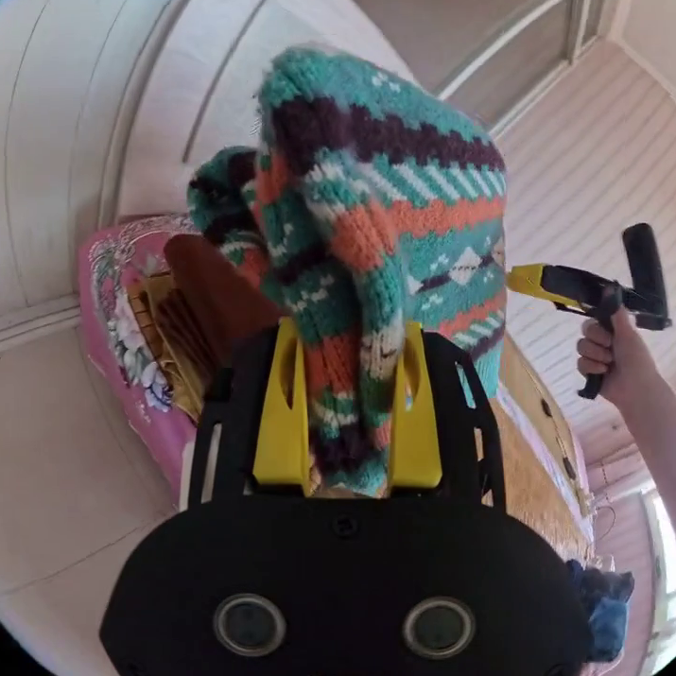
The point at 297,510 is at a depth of 2.0 in.
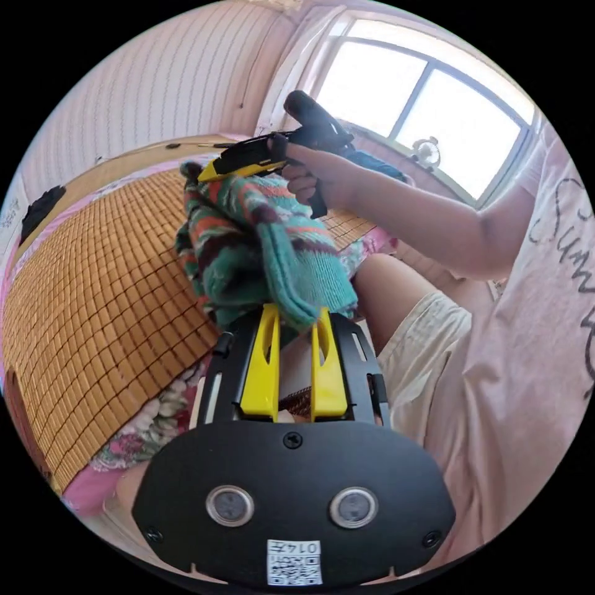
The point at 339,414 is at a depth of 2.4 in.
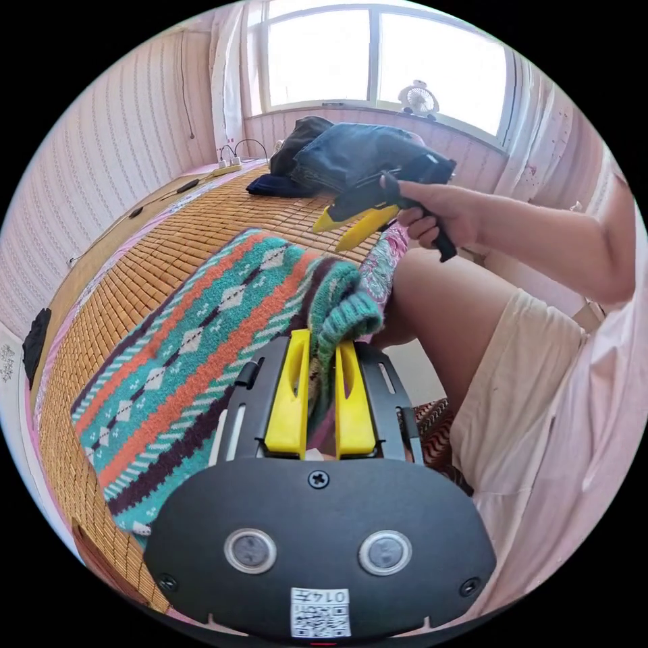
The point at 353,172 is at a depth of 17.3 in.
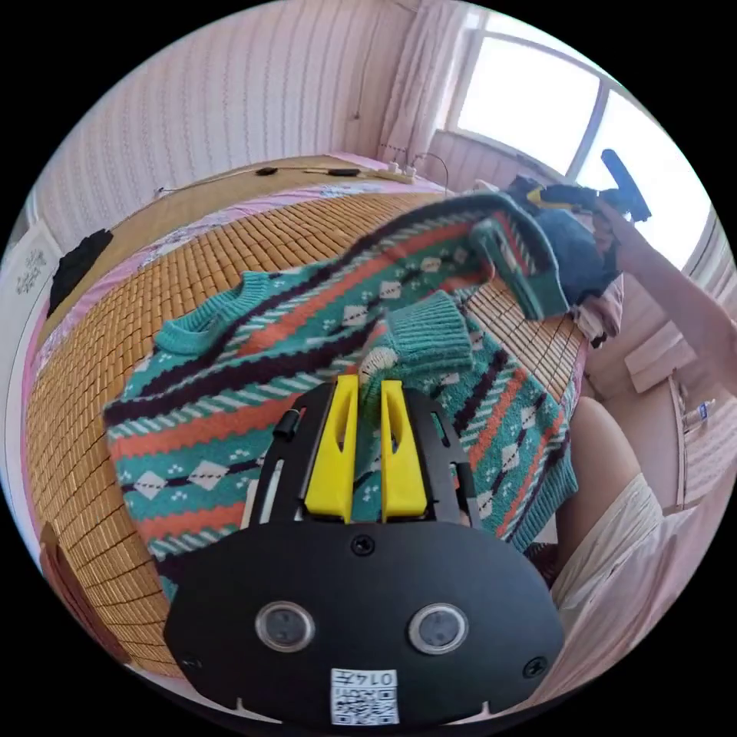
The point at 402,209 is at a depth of 21.8 in.
